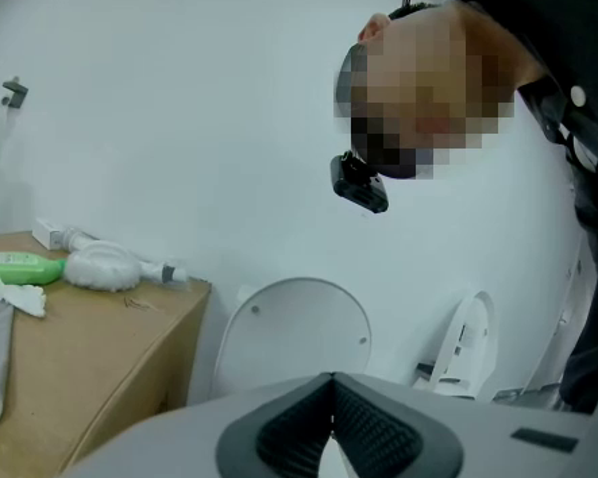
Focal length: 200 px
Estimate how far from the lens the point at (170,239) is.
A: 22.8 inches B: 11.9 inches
A
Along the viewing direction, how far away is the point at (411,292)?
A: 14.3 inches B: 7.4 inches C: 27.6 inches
C
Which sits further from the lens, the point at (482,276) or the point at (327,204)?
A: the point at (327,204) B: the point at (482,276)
B
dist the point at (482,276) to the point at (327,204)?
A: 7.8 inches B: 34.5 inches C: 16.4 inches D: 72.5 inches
B
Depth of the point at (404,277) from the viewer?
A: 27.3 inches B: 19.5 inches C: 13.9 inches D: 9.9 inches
A
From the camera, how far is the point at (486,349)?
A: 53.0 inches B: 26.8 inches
B
